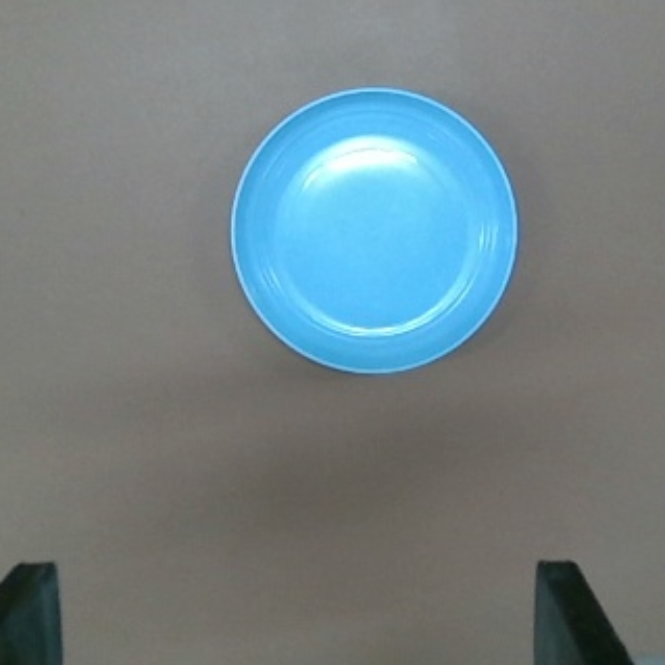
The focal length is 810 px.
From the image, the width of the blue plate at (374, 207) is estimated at 7.7 inches.
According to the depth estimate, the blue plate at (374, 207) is 22.6 inches from the camera.
